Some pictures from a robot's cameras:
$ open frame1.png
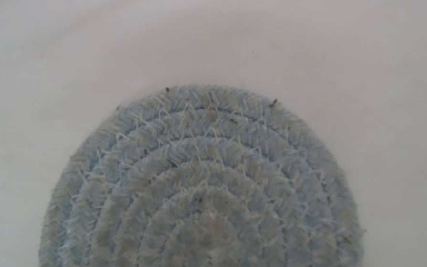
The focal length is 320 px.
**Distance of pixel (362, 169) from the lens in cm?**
Around 10.6 cm.

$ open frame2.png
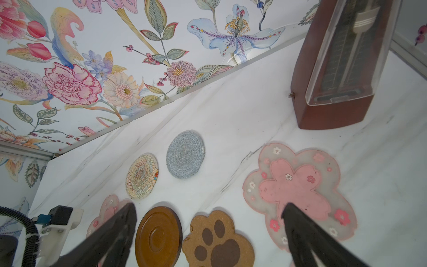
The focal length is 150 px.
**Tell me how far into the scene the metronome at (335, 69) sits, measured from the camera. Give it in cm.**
Around 18.5 cm.

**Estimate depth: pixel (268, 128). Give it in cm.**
Around 30.2 cm.

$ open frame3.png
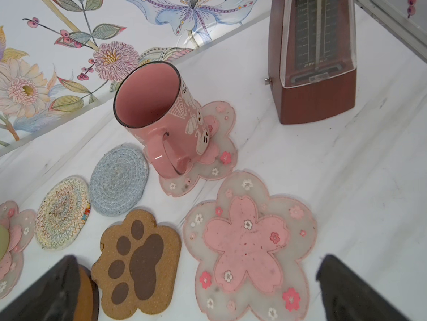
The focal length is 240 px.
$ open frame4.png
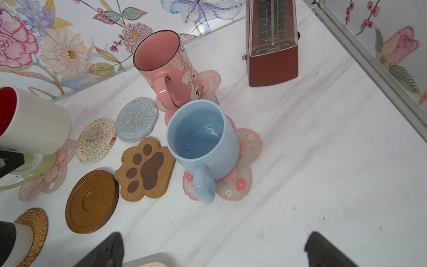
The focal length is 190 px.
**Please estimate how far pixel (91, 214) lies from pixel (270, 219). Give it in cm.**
Around 31.5 cm.

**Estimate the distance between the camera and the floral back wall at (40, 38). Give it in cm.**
Around 44.9 cm.

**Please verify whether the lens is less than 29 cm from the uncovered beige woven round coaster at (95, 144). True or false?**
False.

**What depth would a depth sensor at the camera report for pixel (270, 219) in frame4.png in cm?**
Around 26.5 cm.

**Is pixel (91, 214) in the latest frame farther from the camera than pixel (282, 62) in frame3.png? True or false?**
True.

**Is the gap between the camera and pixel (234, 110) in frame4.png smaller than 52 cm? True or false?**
True.

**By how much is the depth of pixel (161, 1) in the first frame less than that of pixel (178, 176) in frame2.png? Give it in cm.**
22.4 cm.

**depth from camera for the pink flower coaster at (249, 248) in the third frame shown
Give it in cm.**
Around 29.1 cm.

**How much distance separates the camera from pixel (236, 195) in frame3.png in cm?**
Around 31.7 cm.

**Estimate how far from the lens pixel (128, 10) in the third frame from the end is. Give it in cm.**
Around 31.0 cm.

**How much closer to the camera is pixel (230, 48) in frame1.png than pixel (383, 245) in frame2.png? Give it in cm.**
7.4 cm.

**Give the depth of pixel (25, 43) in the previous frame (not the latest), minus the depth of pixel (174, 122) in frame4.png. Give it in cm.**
9.2 cm.

